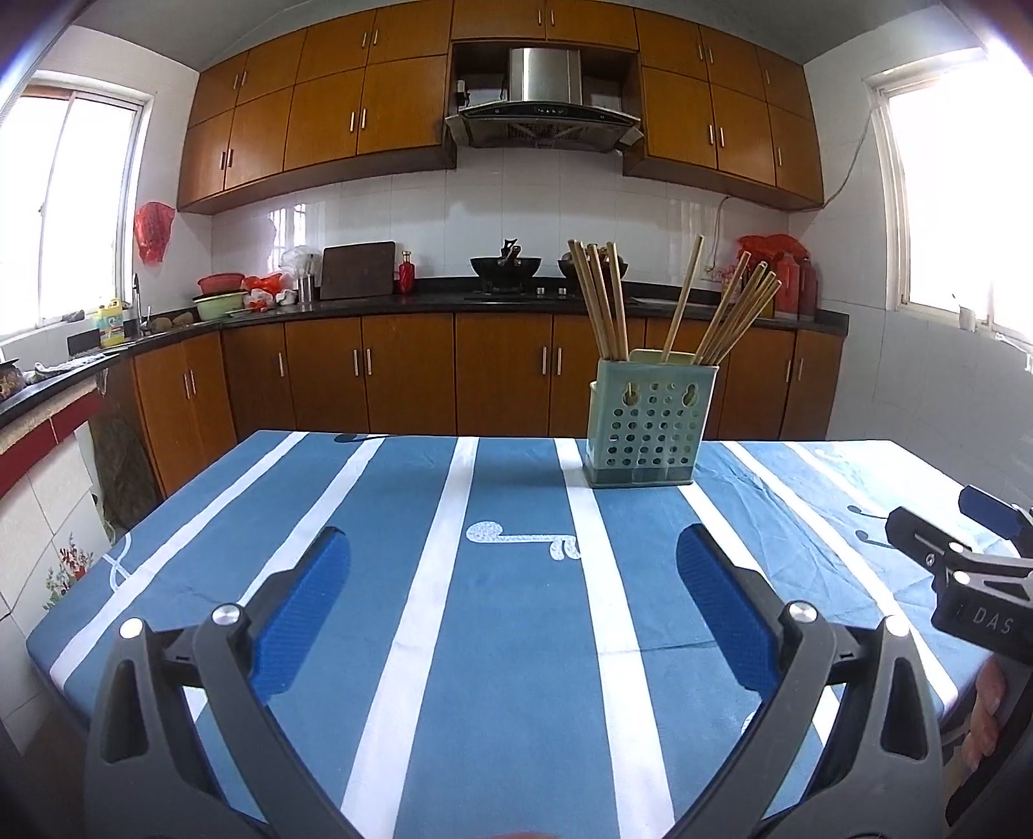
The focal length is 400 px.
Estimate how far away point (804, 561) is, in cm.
28.9
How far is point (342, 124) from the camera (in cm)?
137.3
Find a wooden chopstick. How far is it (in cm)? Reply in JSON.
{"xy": [618, 301], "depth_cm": 33.8}
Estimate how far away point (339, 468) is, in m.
0.47
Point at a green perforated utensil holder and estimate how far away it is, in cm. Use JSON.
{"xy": [647, 409], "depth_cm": 40.7}
